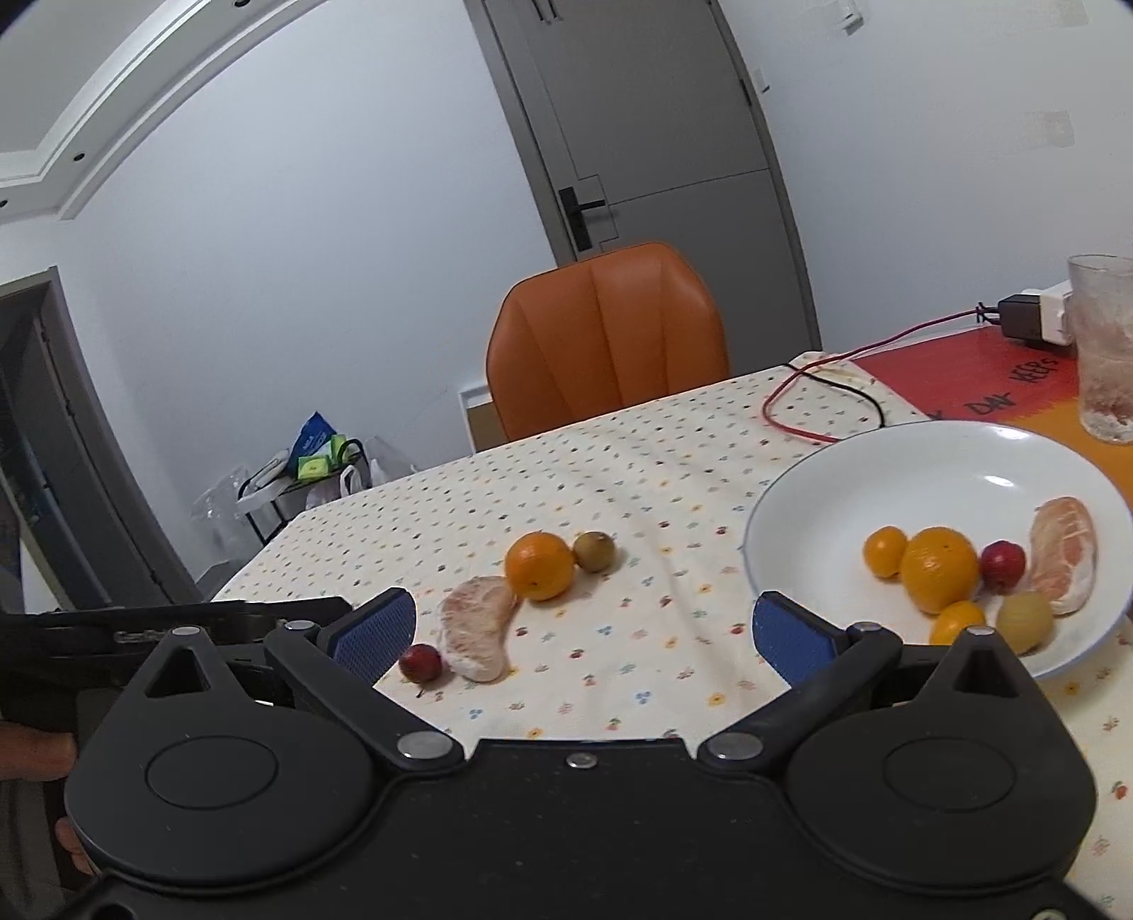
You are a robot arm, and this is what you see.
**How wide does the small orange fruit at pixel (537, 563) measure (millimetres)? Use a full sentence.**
The small orange fruit at pixel (537, 563) has a width of 43 millimeters.

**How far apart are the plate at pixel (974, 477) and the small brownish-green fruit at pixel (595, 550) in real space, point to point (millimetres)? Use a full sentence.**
distance from the plate at pixel (974, 477) to the small brownish-green fruit at pixel (595, 550) is roughly 241 millimeters

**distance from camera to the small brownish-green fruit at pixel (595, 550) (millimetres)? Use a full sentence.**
The small brownish-green fruit at pixel (595, 550) is at a depth of 328 millimeters.

